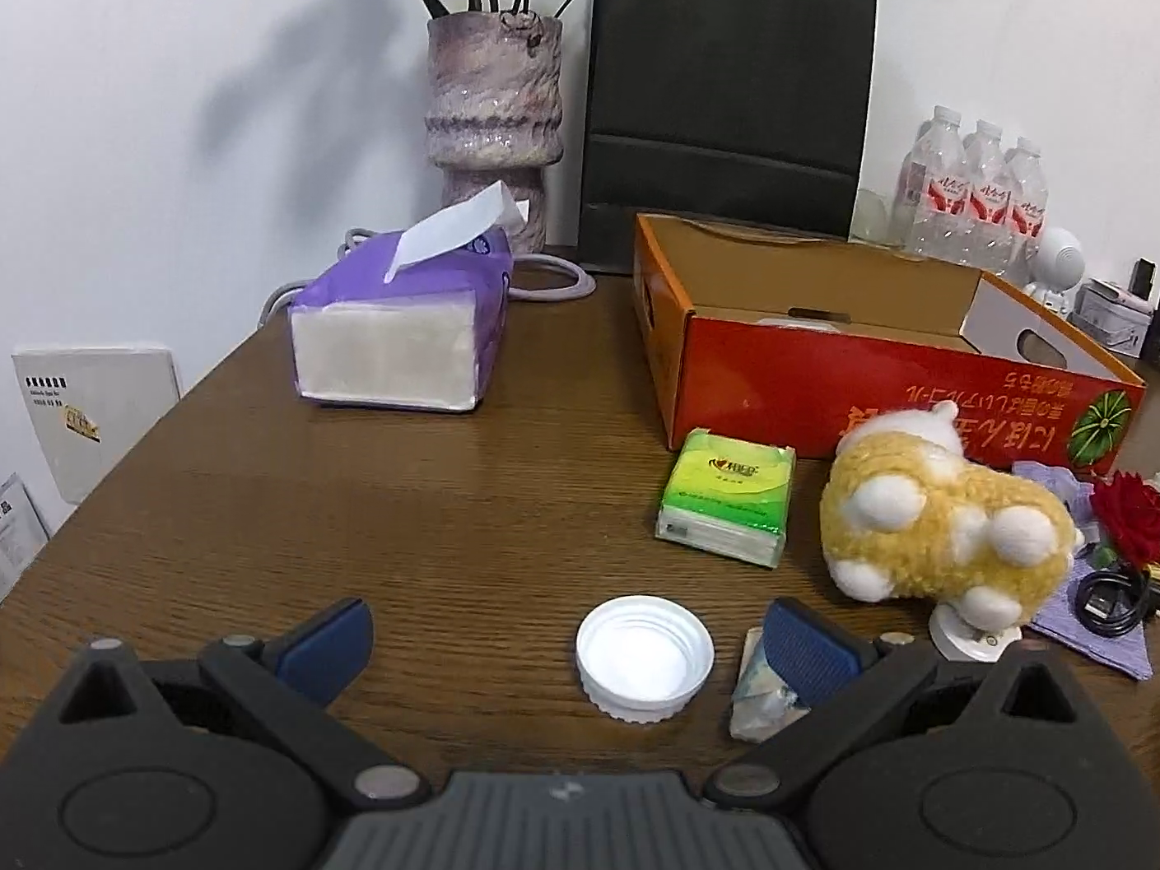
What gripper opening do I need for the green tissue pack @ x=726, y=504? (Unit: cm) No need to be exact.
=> 5 cm
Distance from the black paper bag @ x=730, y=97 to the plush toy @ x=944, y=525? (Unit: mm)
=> 444 mm
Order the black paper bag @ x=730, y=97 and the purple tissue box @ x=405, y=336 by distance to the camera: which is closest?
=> the purple tissue box
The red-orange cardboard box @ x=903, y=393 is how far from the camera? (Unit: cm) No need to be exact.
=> 27 cm
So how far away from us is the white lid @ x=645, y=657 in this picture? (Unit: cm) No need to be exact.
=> 17 cm
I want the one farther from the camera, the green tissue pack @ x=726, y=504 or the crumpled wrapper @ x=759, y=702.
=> the green tissue pack
